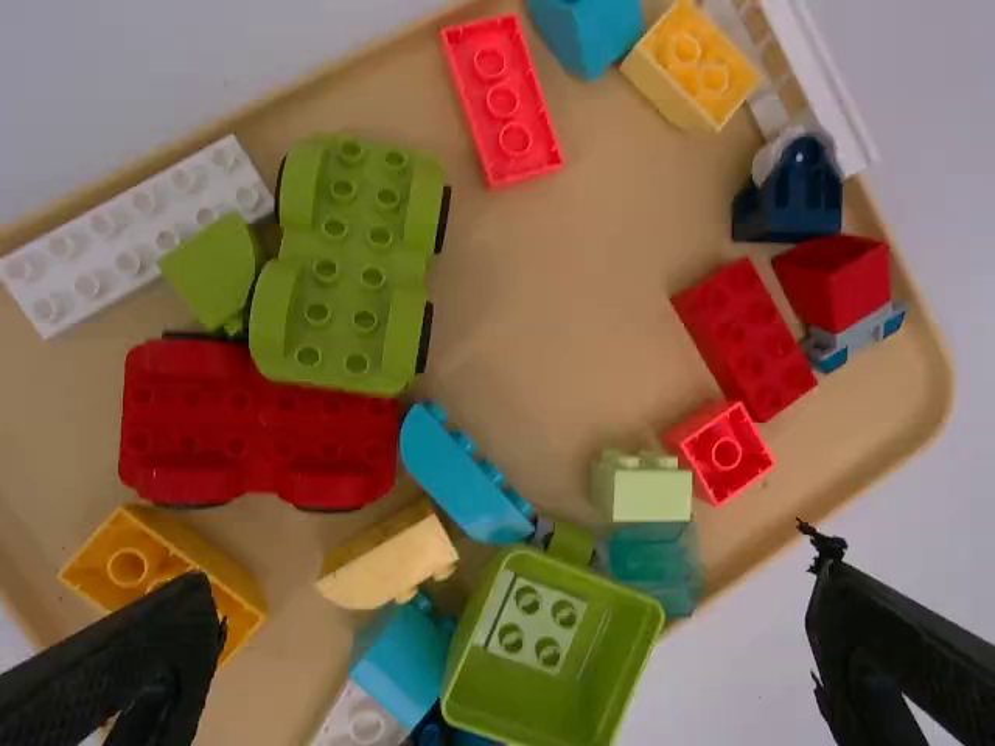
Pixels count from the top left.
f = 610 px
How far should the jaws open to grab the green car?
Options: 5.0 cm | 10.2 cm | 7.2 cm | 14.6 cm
5.0 cm
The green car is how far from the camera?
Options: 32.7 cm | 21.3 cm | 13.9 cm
21.3 cm
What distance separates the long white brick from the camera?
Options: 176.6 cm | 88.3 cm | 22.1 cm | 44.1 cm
22.1 cm
